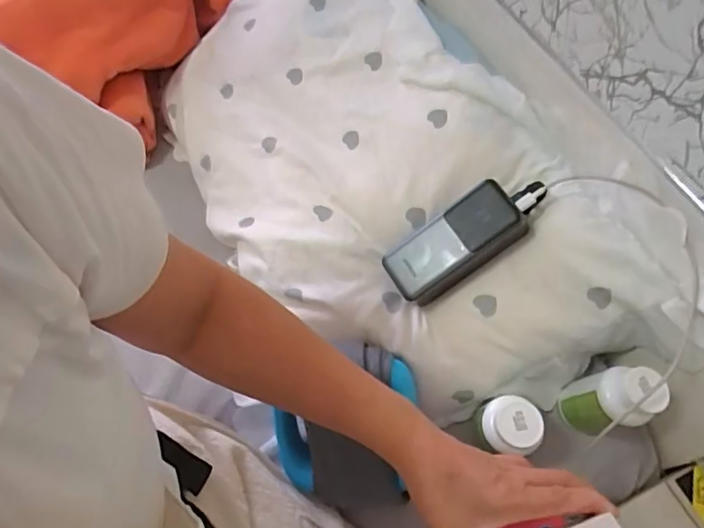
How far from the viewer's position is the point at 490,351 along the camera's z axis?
1.689ft

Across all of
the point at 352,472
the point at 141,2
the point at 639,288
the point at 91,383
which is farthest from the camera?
the point at 141,2

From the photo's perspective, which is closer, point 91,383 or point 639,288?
point 91,383

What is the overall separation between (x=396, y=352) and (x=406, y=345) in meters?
0.013

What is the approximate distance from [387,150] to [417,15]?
14.8cm

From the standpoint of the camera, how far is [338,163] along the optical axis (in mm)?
590

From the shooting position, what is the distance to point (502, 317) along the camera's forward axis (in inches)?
20.13

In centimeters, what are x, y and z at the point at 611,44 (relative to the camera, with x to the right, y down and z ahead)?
(22.0, -18.7, 46.9)

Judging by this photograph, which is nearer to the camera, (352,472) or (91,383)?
(91,383)

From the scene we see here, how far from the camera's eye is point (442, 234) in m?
0.506

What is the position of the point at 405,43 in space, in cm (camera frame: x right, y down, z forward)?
(5.7, -23.8, 58.5)

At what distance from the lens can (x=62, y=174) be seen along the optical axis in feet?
0.700

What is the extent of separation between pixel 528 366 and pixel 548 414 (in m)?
0.065

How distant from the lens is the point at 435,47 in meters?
0.590

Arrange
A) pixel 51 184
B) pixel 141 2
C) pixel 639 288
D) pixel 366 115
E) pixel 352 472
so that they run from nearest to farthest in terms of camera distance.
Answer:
pixel 51 184 < pixel 639 288 < pixel 352 472 < pixel 366 115 < pixel 141 2

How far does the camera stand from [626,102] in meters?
0.473

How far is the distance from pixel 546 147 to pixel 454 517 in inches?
14.08

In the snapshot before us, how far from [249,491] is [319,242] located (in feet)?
0.797

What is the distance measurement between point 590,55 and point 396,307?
0.287 m

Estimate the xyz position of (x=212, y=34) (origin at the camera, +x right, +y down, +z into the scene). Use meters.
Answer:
(-0.194, -0.320, 0.748)

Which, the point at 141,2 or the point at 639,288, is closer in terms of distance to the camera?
the point at 639,288

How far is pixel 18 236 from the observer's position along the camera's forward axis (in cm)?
18.9

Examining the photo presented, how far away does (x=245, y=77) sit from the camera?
2.234 feet
